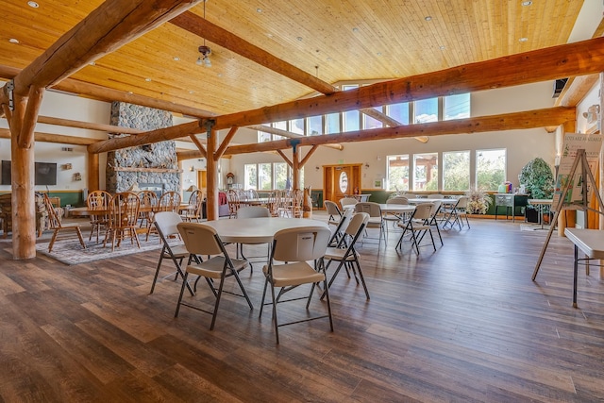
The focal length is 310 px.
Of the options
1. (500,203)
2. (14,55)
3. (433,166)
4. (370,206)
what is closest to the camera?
(370,206)

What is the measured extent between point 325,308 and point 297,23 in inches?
236

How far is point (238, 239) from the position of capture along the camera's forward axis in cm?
229

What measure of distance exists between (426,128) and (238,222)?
5.79m

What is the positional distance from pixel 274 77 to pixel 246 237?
26.8ft

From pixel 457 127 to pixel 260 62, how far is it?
4.72 metres

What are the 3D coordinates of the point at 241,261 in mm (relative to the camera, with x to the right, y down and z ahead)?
(-509, 505, 2619)

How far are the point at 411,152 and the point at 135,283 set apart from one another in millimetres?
10051

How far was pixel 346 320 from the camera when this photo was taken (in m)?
2.39

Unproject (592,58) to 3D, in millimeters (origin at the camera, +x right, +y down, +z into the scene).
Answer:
(2784, -1367, 3006)

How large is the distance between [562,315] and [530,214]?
744 centimetres

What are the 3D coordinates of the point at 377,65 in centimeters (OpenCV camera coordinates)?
(217, -388, 895)

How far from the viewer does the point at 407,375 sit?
5.59 feet

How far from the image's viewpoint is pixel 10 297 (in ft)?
9.52

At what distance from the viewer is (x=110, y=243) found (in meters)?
5.51

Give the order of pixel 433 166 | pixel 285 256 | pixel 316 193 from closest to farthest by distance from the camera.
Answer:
pixel 285 256
pixel 433 166
pixel 316 193

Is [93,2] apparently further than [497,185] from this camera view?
No

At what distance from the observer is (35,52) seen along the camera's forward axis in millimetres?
6746

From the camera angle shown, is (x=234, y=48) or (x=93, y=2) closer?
(x=234, y=48)

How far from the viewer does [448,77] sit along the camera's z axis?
3633 mm

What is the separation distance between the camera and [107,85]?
28.6 feet

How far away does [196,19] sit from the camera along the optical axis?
3.57m

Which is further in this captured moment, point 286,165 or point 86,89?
point 286,165
